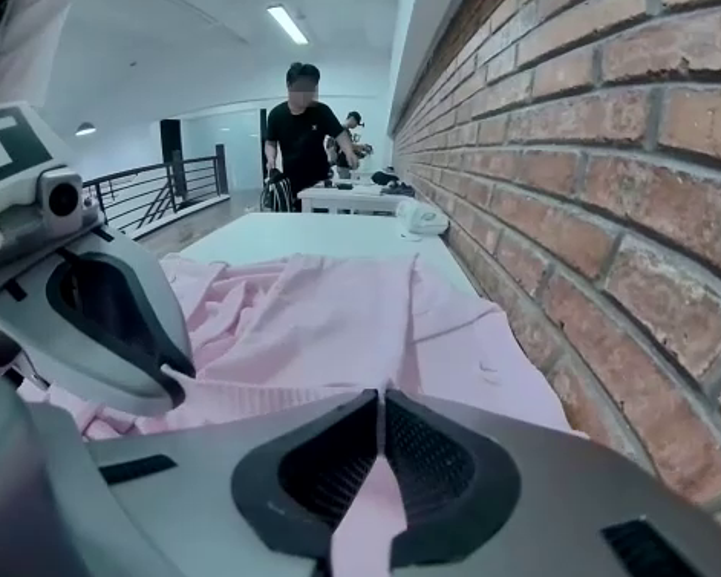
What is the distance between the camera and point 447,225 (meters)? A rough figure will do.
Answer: ~0.55m
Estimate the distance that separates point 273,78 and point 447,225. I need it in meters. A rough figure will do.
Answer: ~5.07m
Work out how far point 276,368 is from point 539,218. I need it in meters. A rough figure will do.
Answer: ~0.32m
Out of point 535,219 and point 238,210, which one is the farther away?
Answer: Point 238,210
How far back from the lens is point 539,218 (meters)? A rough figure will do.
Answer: ~0.22m
